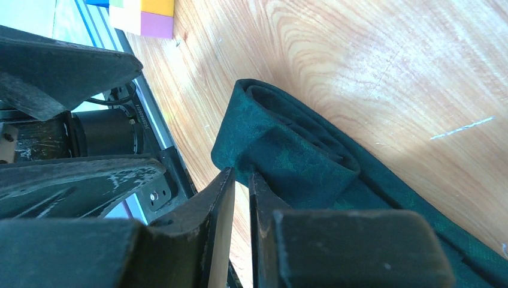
(1) Please check if the fingers are aligned to the cloth at (277,140) within 2 cm.
Options: No | Yes
Solution: No
